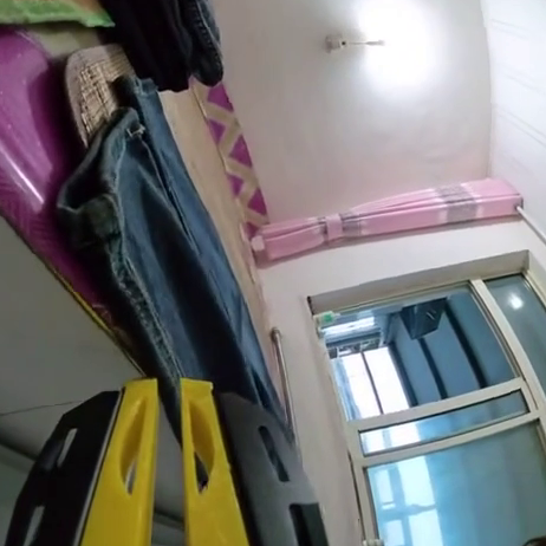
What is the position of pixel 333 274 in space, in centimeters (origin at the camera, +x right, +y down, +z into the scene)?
(41.7, 0.1, 235.6)

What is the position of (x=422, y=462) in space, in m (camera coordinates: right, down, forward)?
(0.887, 0.941, 1.587)

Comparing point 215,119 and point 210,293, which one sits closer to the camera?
point 210,293

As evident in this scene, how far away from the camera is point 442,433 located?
1.708 m

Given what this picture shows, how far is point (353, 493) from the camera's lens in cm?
132.3

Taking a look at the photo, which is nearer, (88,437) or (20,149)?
(88,437)

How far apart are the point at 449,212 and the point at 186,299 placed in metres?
2.640

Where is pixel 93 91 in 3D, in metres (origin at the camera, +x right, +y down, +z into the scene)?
(-0.129, -0.158, 0.234)

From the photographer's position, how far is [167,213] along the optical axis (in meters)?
0.285

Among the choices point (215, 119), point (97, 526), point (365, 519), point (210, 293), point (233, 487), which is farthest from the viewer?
point (215, 119)

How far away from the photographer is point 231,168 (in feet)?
7.791

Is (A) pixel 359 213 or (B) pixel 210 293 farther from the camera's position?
(A) pixel 359 213

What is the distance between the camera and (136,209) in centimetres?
25.4

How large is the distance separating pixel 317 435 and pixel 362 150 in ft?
6.340

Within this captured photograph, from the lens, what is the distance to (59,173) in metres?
0.175

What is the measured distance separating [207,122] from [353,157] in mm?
1037

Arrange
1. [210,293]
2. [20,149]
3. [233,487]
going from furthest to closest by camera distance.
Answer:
1. [210,293]
2. [20,149]
3. [233,487]

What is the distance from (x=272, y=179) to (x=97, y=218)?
2411 millimetres

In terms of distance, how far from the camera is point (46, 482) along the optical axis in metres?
0.055

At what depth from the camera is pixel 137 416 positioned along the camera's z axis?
0.088 m

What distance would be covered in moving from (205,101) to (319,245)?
123.8 cm

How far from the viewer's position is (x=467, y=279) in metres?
2.389

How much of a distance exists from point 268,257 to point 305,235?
1.004ft
